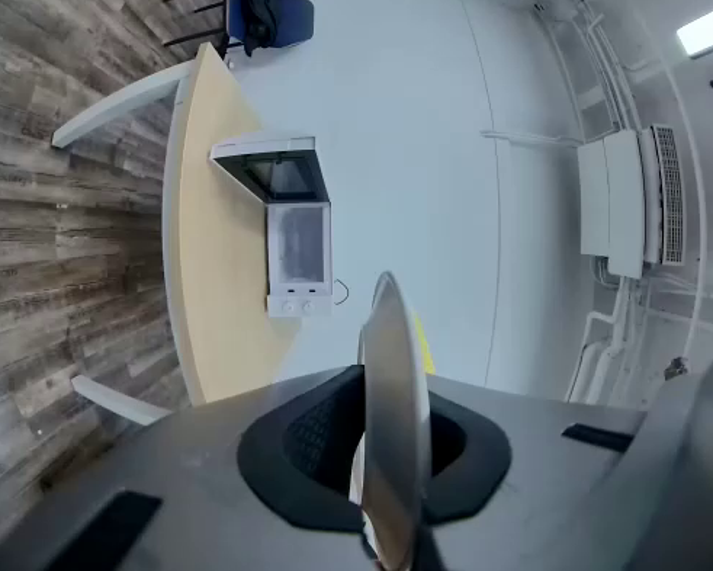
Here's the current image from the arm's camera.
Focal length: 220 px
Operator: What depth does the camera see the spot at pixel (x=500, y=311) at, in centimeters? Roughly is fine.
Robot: 139 cm.
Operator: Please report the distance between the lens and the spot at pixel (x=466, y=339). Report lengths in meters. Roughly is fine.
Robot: 1.42 m.
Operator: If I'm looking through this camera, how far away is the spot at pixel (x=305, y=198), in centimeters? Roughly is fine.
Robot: 65 cm.
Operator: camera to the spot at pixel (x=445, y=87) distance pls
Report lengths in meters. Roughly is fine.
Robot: 1.03 m.
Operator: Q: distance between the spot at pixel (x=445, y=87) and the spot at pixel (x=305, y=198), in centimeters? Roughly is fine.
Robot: 130 cm.
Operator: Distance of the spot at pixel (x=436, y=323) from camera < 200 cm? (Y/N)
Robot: Y.
